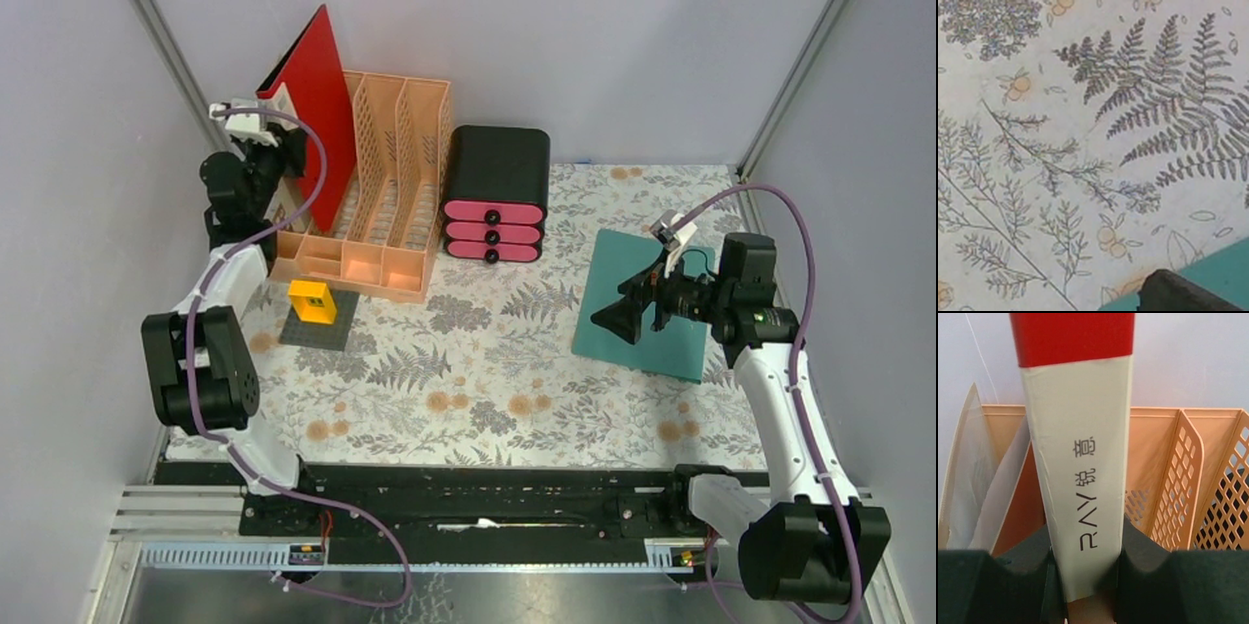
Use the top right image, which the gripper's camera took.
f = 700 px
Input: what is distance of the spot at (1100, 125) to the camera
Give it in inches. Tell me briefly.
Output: Seen from the camera, the spot at (1100, 125) lies at a depth of 15.7 inches.
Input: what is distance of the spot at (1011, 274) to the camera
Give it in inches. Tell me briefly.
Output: Seen from the camera, the spot at (1011, 274) lies at a depth of 14.7 inches.
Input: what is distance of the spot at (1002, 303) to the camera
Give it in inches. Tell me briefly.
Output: Seen from the camera, the spot at (1002, 303) lies at a depth of 14.4 inches.
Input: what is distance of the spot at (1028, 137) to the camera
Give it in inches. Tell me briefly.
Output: Seen from the camera, the spot at (1028, 137) lies at a depth of 15.8 inches.
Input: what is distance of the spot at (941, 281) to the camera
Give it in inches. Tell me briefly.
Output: Seen from the camera, the spot at (941, 281) lies at a depth of 14.8 inches.
